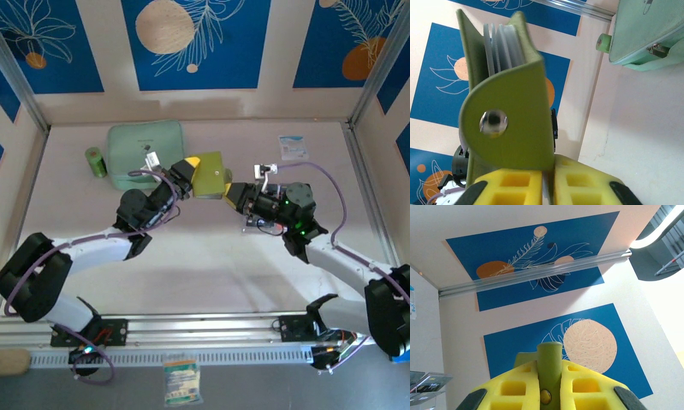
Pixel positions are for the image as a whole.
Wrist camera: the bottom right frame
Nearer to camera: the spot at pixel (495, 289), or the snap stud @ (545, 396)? The snap stud @ (545, 396)
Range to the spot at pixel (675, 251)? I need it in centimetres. 231.8 centimetres
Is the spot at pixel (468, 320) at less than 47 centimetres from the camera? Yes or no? No
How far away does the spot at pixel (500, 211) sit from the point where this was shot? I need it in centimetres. 48.8 centimetres
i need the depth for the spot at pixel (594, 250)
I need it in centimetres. 81.8 centimetres
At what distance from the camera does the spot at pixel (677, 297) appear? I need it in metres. 2.097 metres
